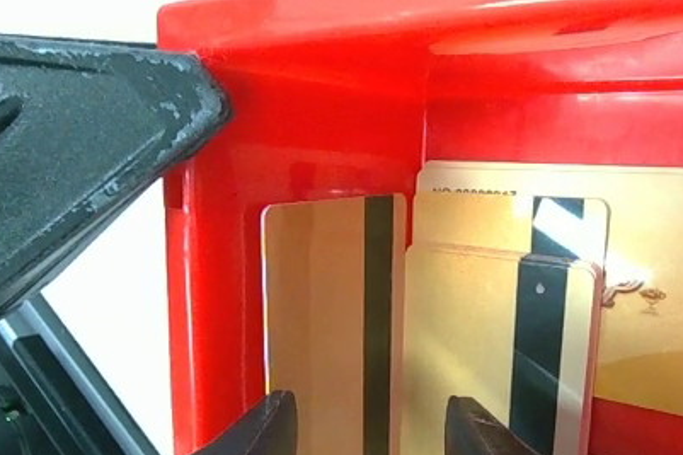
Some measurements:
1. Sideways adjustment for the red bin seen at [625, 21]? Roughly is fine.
Right: 37 millimeters
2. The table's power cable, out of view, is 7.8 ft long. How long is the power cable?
The power cable is 7.8 ft long.
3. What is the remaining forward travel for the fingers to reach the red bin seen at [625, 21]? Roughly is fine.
10 millimeters
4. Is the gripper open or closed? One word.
Open
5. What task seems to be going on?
The gripper seems to be picking up or placing cards in a red container.
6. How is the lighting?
The lighting is bright, with glare on the shiny surfaces and a washed-out white background.
